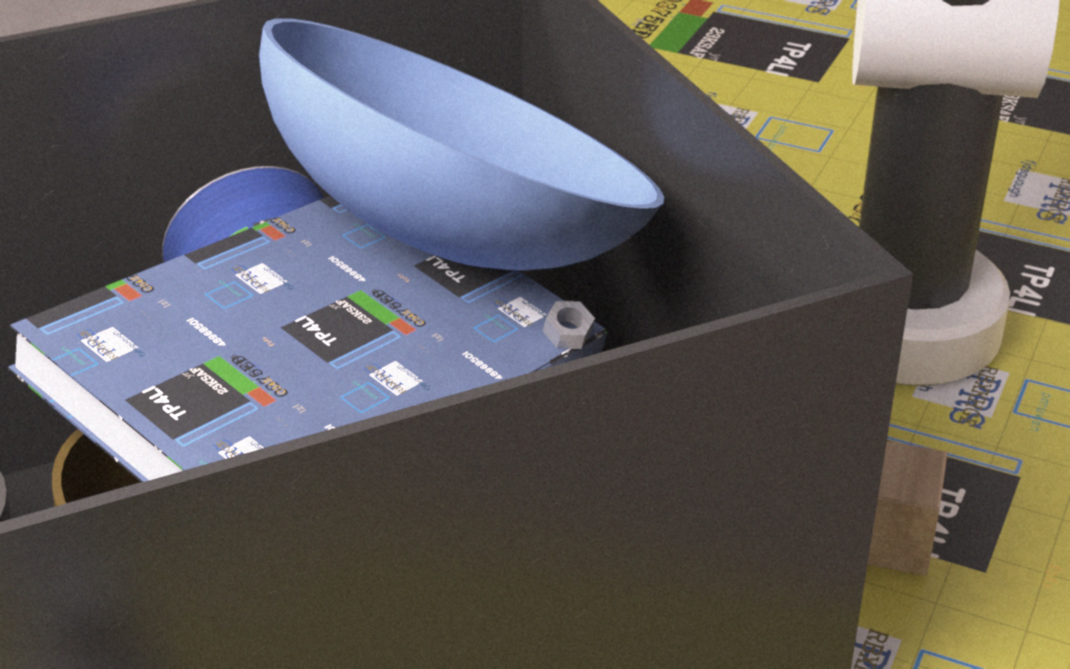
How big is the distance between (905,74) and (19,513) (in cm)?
45.3

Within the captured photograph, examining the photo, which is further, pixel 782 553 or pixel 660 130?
pixel 660 130

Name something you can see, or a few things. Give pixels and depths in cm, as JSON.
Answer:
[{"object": "bowl", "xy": [437, 176], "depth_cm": 58.9}, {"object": "block", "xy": [907, 508], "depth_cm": 74.5}]

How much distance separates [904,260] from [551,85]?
7.97 inches

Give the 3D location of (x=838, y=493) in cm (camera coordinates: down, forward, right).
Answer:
(5.6, 61.2, 10.7)

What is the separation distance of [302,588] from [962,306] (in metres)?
0.46

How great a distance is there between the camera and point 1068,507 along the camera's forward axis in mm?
803

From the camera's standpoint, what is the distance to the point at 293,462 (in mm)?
495

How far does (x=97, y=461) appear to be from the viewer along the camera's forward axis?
2.062ft

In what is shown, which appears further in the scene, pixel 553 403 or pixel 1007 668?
pixel 1007 668

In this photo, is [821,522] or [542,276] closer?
[821,522]

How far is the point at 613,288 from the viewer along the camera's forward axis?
0.78m

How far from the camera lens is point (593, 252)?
2.099ft

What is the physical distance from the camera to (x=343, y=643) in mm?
544

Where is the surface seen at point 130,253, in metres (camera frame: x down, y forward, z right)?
(-0.036, 0.780, -0.182)

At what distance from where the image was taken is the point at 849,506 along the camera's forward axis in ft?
2.03

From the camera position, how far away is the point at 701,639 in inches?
24.54
